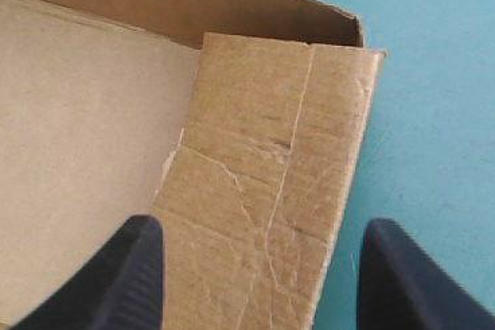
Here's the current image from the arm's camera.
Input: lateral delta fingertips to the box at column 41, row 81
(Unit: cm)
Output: 12.1 centimetres to the left
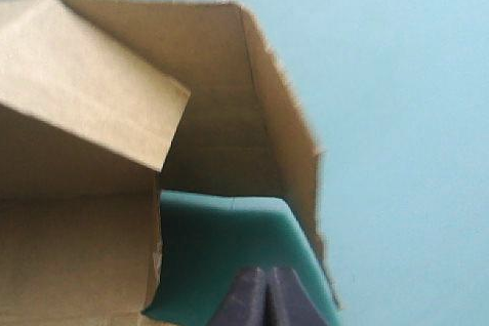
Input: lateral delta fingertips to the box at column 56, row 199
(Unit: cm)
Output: 15.5 centimetres to the left
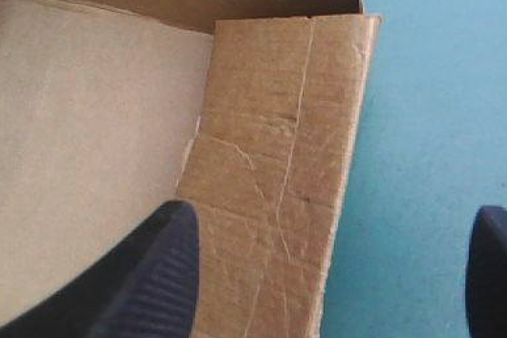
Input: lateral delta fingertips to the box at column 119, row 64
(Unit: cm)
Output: 11.2 centimetres to the left
